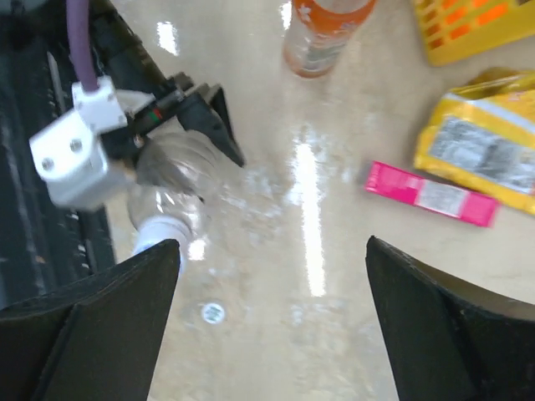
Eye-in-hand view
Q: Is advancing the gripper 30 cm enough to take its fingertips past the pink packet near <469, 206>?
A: yes
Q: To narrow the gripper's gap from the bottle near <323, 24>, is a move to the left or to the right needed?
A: right
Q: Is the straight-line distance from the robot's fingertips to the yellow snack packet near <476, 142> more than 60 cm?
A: no
